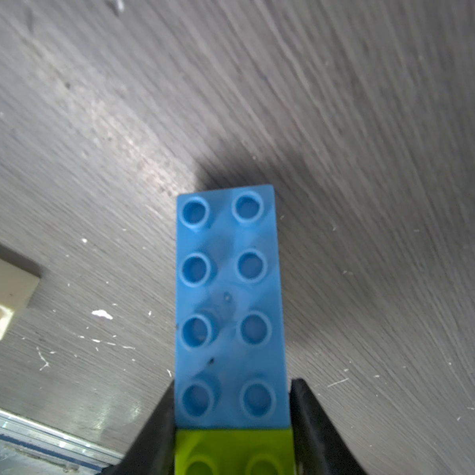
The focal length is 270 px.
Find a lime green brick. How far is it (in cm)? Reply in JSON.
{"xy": [230, 449], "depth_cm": 6.4}
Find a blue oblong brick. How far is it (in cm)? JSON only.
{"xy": [230, 287], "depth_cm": 7.1}
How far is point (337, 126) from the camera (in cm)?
8.2
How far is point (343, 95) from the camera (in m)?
0.076
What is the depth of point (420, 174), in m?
0.089
